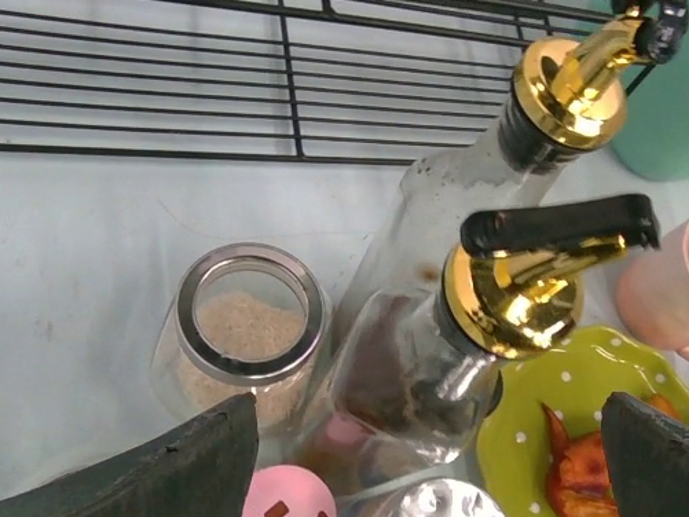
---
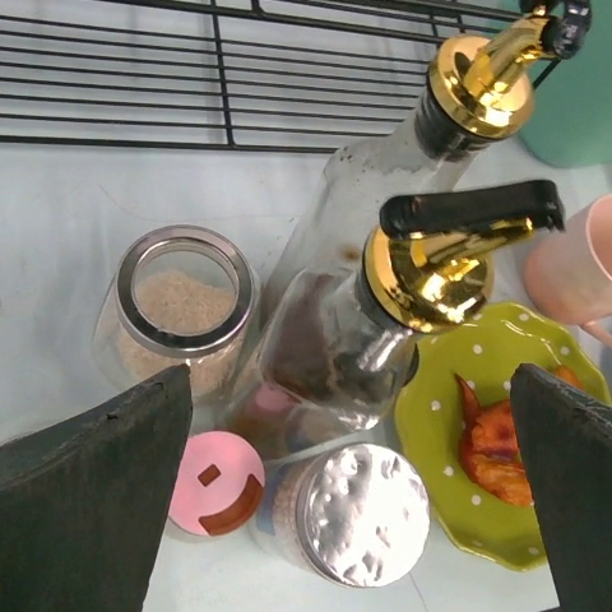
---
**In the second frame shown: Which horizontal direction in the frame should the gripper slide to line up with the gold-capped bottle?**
right

